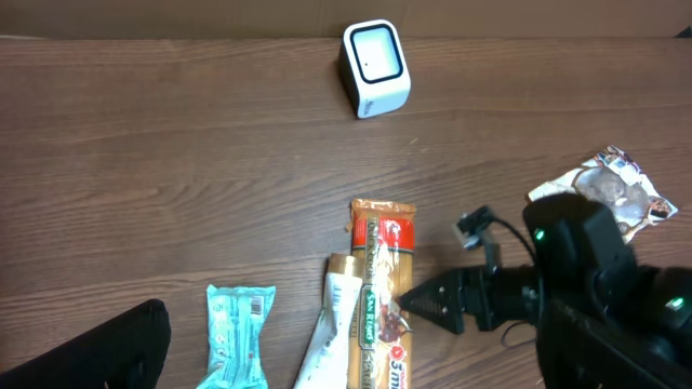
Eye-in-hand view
the surface at <338, 199> distance from lens (mm) = 532
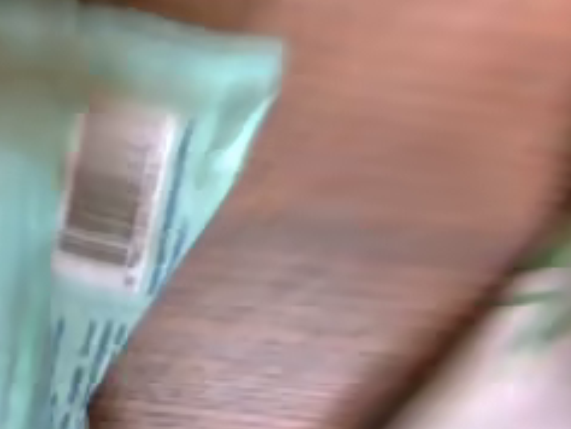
the surface at <227, 167> distance from lens (mm) = 142
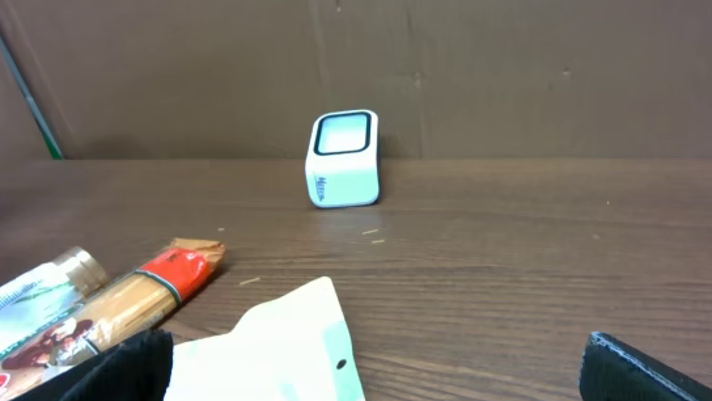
the surface at <43, 300> distance from lens (mm) = 314
